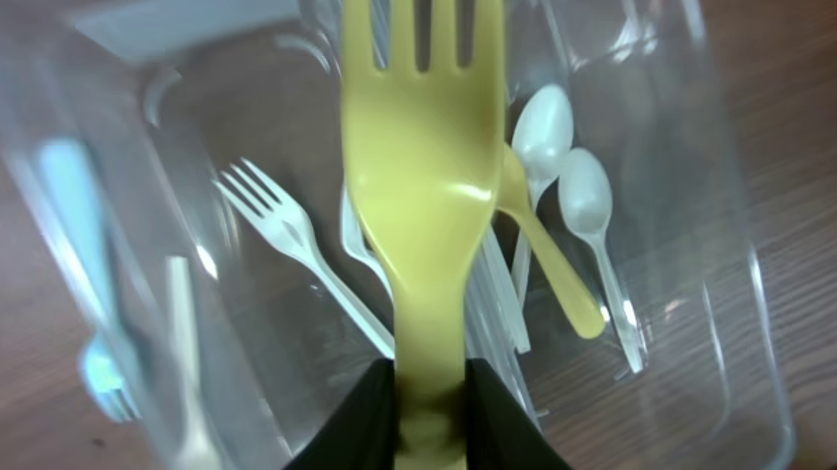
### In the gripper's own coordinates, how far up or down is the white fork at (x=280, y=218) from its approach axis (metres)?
The gripper should go 0.044 m down.

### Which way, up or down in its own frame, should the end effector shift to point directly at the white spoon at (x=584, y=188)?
It's down in the gripper's frame.

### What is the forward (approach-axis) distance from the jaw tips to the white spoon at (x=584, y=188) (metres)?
Approximately 0.196 m.

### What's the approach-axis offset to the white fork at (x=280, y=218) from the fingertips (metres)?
0.166 m in the pointing direction.

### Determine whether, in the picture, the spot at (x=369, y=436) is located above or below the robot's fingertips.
The spot at (x=369, y=436) appears below the robot's fingertips in the picture.

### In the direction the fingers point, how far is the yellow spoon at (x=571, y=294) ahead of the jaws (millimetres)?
Around 172 mm forward.

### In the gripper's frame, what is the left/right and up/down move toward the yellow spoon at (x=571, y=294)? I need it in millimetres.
It's 90 mm right and 101 mm down.

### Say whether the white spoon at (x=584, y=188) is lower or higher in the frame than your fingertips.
The white spoon at (x=584, y=188) is higher in the frame.

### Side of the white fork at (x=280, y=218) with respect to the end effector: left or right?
Left, no doubt.

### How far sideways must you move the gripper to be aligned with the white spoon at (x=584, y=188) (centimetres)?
Should be 9.5 cm right.

